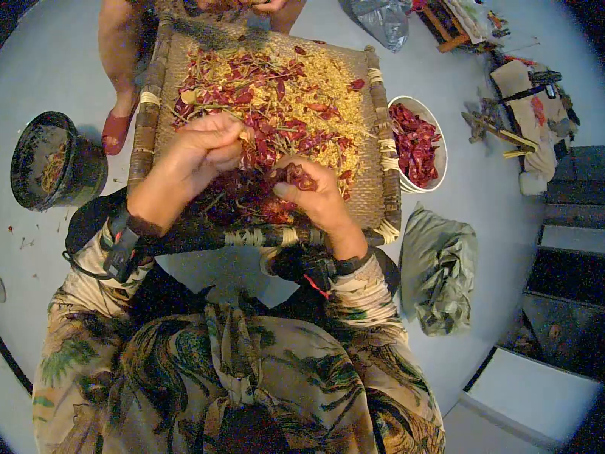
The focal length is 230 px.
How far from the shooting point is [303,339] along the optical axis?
9.83 inches

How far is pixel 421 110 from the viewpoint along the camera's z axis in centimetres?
63.8

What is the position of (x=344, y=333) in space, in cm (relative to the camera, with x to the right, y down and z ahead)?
(6.7, 16.6, 33.5)

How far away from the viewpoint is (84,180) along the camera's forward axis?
1.632ft

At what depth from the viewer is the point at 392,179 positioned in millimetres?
519

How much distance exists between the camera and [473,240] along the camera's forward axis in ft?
2.881

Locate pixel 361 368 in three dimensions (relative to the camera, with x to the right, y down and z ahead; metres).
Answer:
(0.072, 0.166, 0.233)

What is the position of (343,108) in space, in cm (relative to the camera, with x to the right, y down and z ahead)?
(11.2, -30.8, 54.4)

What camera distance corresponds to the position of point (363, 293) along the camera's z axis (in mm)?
336

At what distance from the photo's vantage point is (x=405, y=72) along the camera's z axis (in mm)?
1132

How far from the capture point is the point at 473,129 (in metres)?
1.287

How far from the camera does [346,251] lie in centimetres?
32.3
